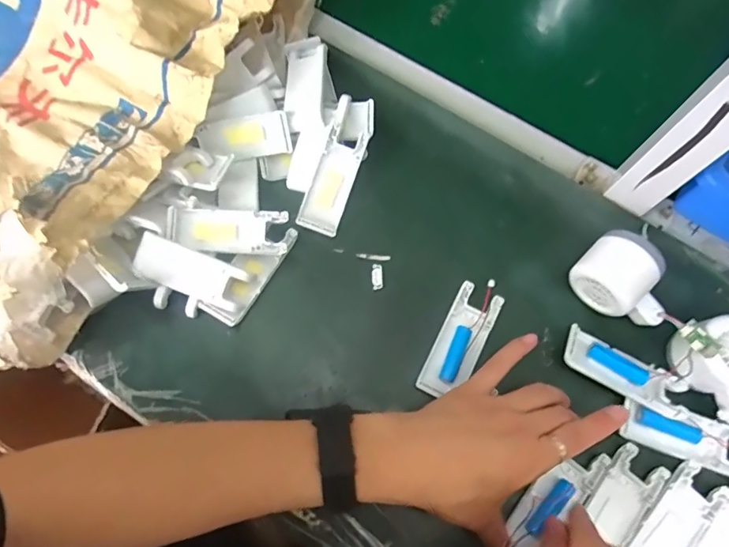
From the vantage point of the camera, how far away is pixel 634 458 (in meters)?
0.399

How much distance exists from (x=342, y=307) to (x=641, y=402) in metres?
0.265

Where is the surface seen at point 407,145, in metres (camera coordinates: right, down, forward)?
(0.043, -0.128, 0.480)

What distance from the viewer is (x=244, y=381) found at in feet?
1.370

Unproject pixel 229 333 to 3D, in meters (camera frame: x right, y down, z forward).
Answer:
(-0.121, 0.053, 0.432)

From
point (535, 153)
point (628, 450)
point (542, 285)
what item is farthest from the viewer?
point (535, 153)

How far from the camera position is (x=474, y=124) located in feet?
1.622

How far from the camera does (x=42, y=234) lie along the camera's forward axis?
37.7cm

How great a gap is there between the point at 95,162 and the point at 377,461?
0.353 metres

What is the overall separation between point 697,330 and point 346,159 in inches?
13.17

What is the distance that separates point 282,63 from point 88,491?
1.397 ft

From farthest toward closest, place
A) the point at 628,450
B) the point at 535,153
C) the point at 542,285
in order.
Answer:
the point at 535,153 → the point at 542,285 → the point at 628,450

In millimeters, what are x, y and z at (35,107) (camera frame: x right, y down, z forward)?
(-325, -164, 477)

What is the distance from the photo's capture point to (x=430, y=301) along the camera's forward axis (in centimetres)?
44.0

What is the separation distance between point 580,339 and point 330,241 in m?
0.242

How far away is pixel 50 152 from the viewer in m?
0.444

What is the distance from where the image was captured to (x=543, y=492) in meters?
0.386

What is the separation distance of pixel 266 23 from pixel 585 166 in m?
0.363

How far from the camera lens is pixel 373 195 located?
1.539 ft

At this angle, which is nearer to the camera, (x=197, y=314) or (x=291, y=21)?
(x=197, y=314)

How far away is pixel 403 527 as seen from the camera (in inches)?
15.51

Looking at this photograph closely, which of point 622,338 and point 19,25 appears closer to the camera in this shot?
point 622,338

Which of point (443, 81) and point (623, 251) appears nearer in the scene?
point (623, 251)
